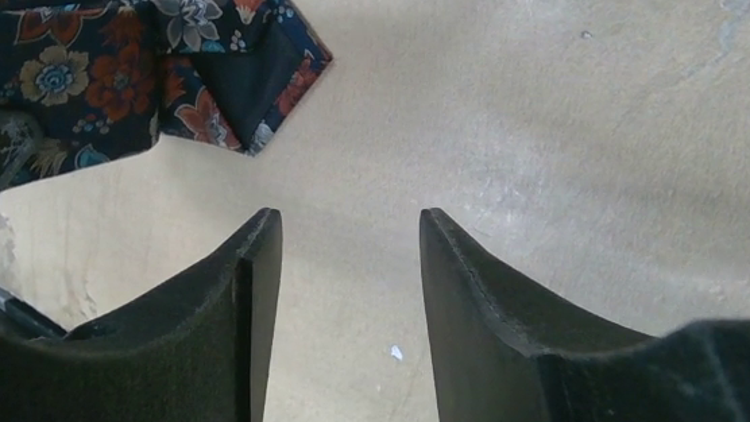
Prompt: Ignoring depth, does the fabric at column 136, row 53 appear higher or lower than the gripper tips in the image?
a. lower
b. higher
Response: b. higher

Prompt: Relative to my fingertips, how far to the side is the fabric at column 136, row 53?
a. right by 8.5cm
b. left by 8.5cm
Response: b. left by 8.5cm

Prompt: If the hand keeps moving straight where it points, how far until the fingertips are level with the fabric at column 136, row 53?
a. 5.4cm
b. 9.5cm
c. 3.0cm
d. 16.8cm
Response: b. 9.5cm

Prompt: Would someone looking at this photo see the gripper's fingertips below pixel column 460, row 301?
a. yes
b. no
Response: b. no

